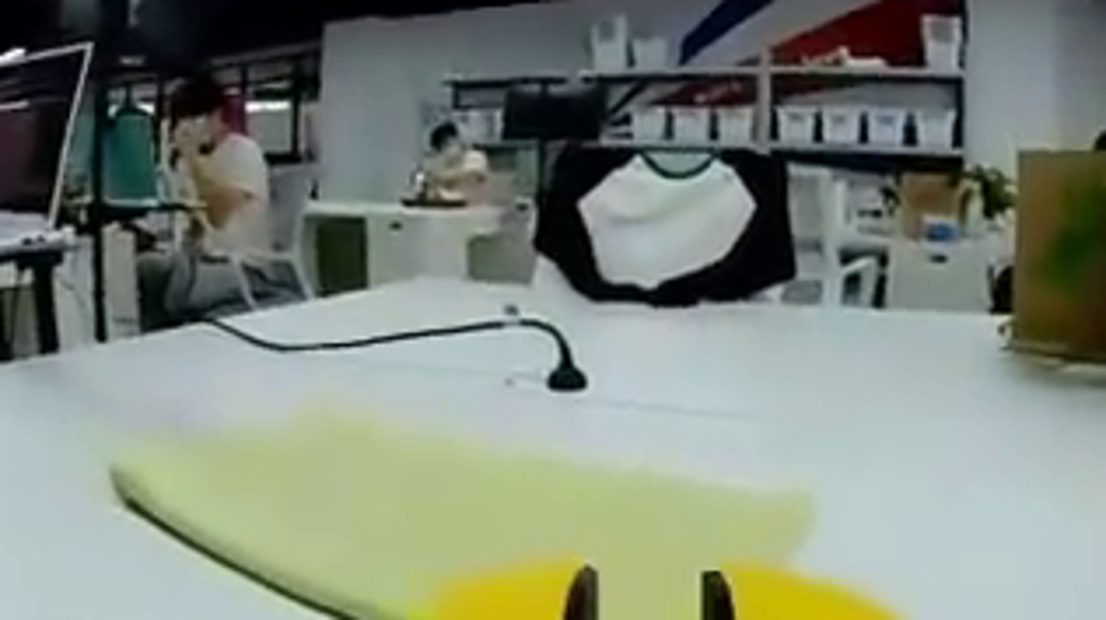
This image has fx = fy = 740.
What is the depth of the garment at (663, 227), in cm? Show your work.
Physical span ~ 46.0 cm
Endpoints: (537, 222), (788, 232)
Span in the image = sqrt((788 - 537)**2 + (232 - 222)**2) = 251 px
Distance from the camera = focal length * physical span / span in the image = 740 * 46.0 / 251 = 135.6 cm
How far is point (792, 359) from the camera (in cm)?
81.3
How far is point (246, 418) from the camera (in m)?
0.514
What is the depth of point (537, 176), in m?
4.174
